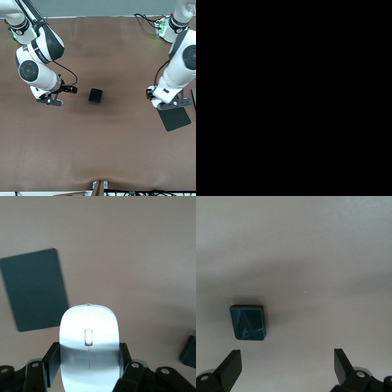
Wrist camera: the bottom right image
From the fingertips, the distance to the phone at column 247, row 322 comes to 8.1 inches.
